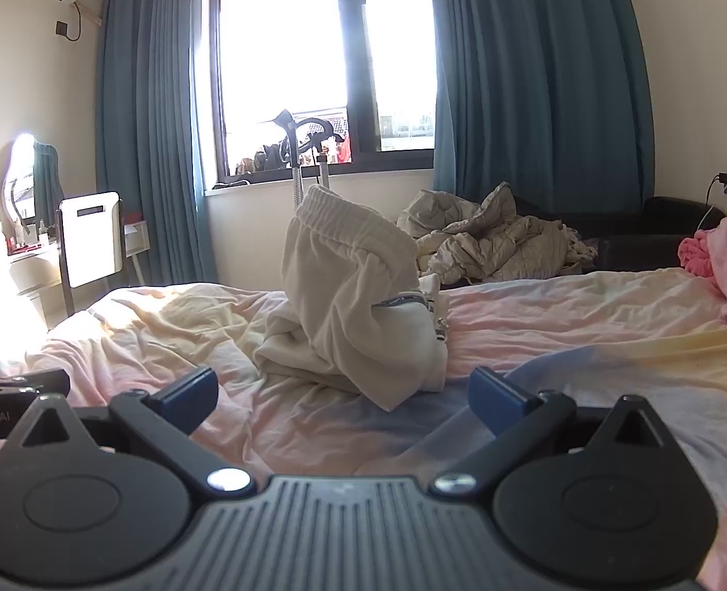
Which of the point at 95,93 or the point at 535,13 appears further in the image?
the point at 95,93

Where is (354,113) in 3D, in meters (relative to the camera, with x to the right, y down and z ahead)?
(-0.037, -0.928, 1.814)

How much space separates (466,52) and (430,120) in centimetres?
42.9

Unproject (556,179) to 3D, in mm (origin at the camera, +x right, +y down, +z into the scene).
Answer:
(944, -548, 1637)

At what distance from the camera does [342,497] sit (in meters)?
0.05

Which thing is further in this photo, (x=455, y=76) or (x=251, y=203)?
(x=251, y=203)

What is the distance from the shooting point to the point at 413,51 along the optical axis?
5.587 ft

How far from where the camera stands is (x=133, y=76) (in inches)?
64.02

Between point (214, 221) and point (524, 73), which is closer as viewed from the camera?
point (524, 73)

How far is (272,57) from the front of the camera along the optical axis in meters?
1.80

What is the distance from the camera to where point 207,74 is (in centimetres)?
176.2

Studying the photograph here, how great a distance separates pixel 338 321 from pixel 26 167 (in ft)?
6.03

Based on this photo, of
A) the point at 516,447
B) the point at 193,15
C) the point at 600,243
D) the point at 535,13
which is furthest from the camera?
the point at 193,15

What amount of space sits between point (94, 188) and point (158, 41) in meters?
0.92

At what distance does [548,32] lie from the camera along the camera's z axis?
4.625 feet

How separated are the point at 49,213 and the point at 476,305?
192.0cm

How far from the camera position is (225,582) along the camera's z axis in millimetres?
36

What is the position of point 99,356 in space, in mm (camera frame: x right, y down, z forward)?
(-398, 97, 480)

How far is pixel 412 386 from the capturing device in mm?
370

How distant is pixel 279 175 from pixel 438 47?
1030 millimetres

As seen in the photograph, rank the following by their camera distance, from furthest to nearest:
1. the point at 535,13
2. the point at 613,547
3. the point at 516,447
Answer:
1. the point at 535,13
2. the point at 516,447
3. the point at 613,547

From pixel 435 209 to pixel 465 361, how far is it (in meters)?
1.11

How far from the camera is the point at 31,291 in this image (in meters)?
1.01
